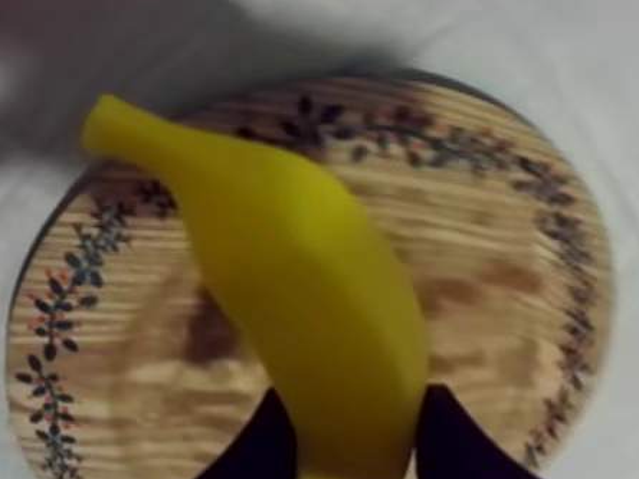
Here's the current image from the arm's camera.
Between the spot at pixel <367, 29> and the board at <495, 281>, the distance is 13.0 cm.
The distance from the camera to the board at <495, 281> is 25.4 cm.
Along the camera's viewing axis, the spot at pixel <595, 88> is 23.4 cm out.
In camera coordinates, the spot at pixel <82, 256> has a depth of 20.4 cm.
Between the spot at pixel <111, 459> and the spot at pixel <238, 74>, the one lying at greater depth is the spot at pixel <111, 459>.
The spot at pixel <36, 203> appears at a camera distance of 20.1 cm.
